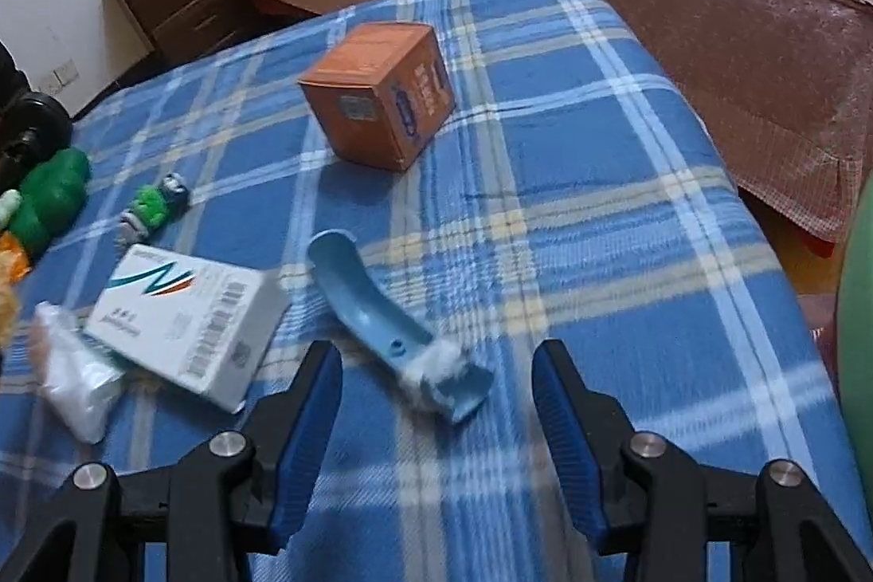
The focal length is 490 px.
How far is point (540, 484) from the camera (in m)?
0.117
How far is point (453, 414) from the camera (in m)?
0.129
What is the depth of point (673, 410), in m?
0.119
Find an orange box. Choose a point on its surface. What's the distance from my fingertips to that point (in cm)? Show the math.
Where the fingertips would meet: at (438, 363), depth: about 12.9 cm
Orange box: at (377, 92), depth: about 17.7 cm
Ahead = object depth - fingertip depth = 17.7 - 12.9 = 4.8 cm
Right of the fingertips: about -2.2 cm
Down from the fingertips: about -8.7 cm
Straight-line distance = sqrt(ahead^2 + right^2 + down^2) = sqrt(4.8^2 + (-2.2)^2 + (-8.7)^2) = 10.2 cm
